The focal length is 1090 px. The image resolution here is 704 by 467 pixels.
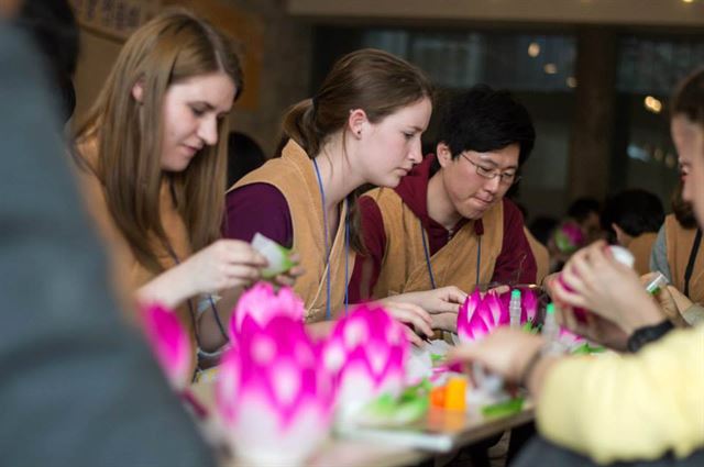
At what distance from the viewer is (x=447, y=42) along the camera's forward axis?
10.2m

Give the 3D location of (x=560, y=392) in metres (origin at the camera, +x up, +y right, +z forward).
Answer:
(-0.22, 0.29, 1.51)

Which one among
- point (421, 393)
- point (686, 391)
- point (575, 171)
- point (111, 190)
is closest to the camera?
point (686, 391)

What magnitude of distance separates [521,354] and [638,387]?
24 cm

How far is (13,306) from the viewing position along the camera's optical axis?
30.3 inches

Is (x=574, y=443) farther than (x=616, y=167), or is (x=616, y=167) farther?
(x=616, y=167)

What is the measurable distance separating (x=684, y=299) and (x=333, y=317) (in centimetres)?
110

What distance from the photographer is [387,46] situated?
33.5ft

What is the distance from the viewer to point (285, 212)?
2881 millimetres

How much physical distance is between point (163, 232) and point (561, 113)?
8118 millimetres

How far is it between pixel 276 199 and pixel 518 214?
150cm

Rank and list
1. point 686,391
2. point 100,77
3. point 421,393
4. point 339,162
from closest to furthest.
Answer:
1. point 686,391
2. point 421,393
3. point 339,162
4. point 100,77

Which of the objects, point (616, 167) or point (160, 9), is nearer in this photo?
point (160, 9)

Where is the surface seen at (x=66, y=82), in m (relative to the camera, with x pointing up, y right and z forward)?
(0.36, -0.68, 2.58)

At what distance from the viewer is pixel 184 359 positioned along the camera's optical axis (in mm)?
1577

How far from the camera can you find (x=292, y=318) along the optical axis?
68.9 inches

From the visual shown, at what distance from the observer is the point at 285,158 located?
3.04m

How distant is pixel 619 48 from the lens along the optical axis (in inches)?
383

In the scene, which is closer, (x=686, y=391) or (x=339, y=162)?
(x=686, y=391)

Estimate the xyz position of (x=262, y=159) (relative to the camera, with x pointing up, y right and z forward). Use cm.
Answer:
(30, -36, 436)

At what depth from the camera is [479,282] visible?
3758mm

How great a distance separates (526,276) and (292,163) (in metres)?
1.20

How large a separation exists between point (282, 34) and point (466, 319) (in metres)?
7.17
